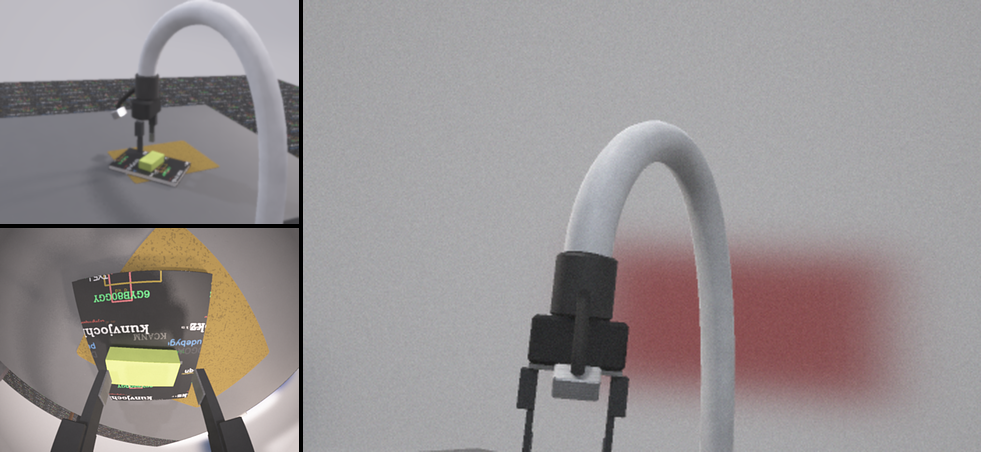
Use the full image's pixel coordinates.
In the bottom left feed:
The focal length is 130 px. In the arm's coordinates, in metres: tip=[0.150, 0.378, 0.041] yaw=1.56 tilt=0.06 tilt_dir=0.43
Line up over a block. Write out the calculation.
Block: at (142, 367)
Where the gripper would land: (150, 345)
Offset right in the picture ≈ -0.009 m
Offset up in the picture ≈ -0.012 m
Picture right, in the arm's axes = (cos(yaw), sin(yaw)) = (cos(1.56), sin(1.56)) = (0.011, 1.000)
Picture up, in the arm's axes = (-sin(yaw), cos(yaw)) = (-1.000, 0.011)
Move = offset right · picture right + offset up · picture up = -0.009 · (0.011, 1.000) + (-0.012) · (-1.000, 0.011) = (0.012, -0.009) m
New position = tip + move = (0.150, 0.378) + (0.012, -0.009) = (0.162, 0.369) m
Distance to move = √(0.012² + (-0.009)²) = 0.015 m
Lined up before moving (within 0.02 m)? 0.015 < 0.02, so yes
